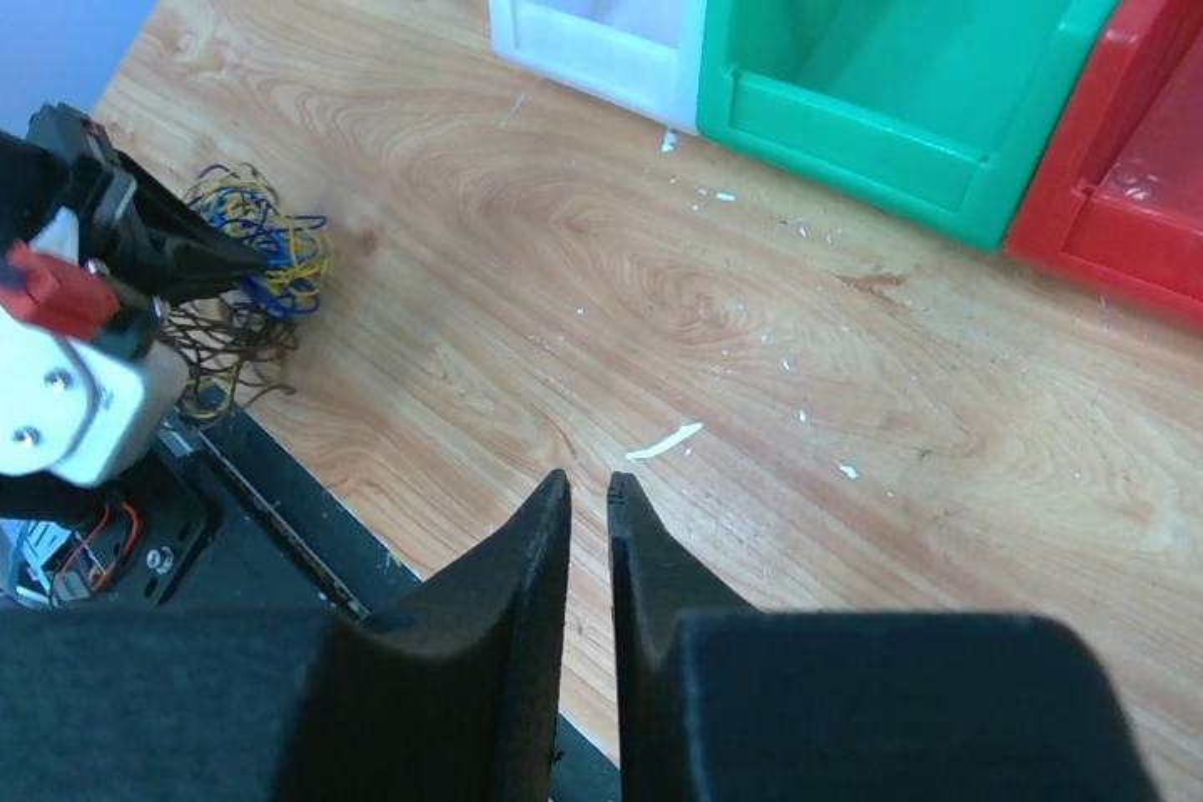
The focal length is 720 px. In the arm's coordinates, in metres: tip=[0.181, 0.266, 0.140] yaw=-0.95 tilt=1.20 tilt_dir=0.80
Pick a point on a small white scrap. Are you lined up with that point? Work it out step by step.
Small white scrap: pixel (664, 445)
Going straight down, the gripper lands at: (750, 546)
Offset right in the picture ≈ -0.033 m
Offset up in the picture ≈ 0.040 m
Picture right, in the arm's axes = (cos(yaw), sin(yaw)) = (cos(-0.95), sin(-0.95)) = (0.582, -0.813)
Picture up, in the arm's axes = (-sin(yaw), cos(yaw)) = (0.813, 0.582)
Move = offset right × picture right + offset up × picture up = -0.033 × (0.582, -0.813) + 0.040 × (0.813, 0.582) = (0.013, 0.050) m
Target = tip + move = (0.181, 0.266) + (0.013, 0.050) = (0.194, 0.316) m
Distance to move = √(0.013² + 0.050²) = 0.052 m
Lined up (within 0.02 m)? 0.052 ≥ 0.02, so no
